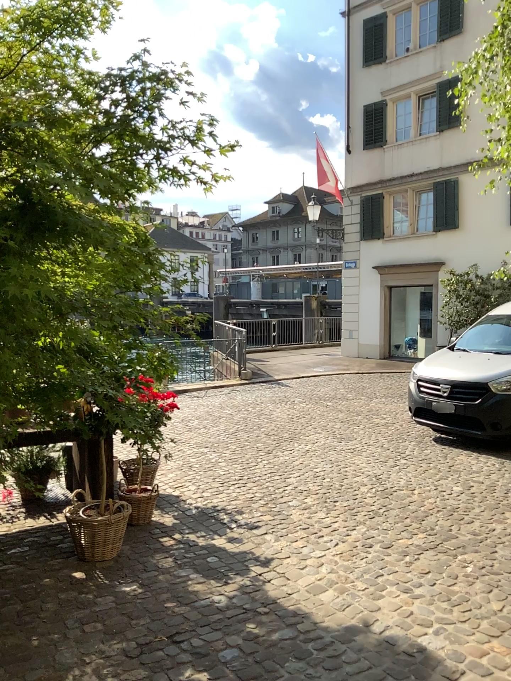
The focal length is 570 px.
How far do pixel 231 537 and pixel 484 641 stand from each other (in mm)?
1880

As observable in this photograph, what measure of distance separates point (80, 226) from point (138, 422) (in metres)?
1.17

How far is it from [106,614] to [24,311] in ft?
5.54

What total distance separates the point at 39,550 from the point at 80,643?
1.28m

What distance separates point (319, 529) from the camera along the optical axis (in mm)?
4102

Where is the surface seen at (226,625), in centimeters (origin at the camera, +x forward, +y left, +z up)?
(279, 15, -141)

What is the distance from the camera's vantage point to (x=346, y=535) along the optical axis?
3965 millimetres

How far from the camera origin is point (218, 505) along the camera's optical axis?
476 centimetres

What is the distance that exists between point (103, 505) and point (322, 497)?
1.87 m

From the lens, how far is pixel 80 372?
8.44ft

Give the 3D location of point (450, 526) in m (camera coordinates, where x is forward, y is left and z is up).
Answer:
(4.04, -1.38, -1.35)

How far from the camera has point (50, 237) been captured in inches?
78.3

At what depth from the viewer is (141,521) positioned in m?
4.28

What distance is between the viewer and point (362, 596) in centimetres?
307

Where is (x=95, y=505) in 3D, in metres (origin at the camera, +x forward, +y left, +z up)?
(3.98, 1.13, -1.18)

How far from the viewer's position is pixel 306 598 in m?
3.07

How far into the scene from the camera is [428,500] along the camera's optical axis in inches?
180
